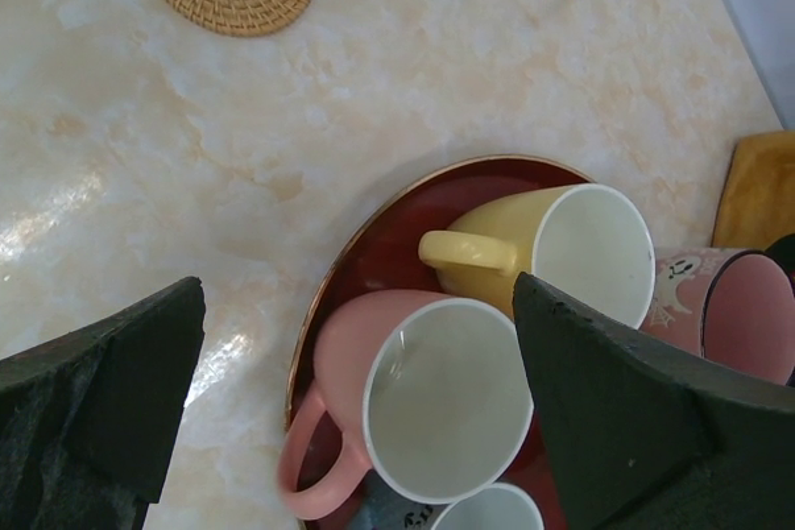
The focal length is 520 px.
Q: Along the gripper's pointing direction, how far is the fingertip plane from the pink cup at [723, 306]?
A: approx. 7.1 centimeters
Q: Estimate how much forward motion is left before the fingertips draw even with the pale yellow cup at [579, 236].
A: approx. 9.0 centimeters
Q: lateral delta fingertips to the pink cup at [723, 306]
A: 20.8 centimeters to the right
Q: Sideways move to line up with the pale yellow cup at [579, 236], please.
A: 11.5 centimeters to the right
